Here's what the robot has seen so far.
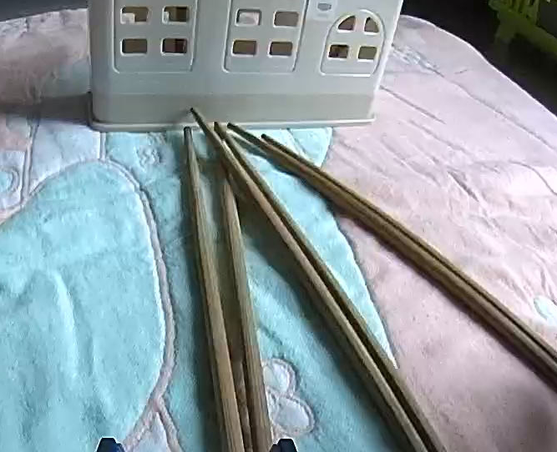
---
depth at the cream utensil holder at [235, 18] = 272 mm
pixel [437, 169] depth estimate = 322 mm
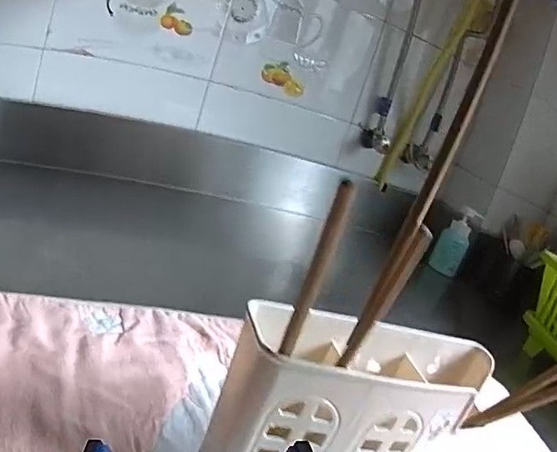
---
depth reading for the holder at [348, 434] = 284 mm
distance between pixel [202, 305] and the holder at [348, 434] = 340 mm
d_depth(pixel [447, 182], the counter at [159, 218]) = 439 mm
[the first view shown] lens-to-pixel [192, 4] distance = 260 mm
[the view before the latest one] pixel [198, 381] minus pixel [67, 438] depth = 29 mm
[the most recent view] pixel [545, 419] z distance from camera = 651 mm
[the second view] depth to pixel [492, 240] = 1145 mm
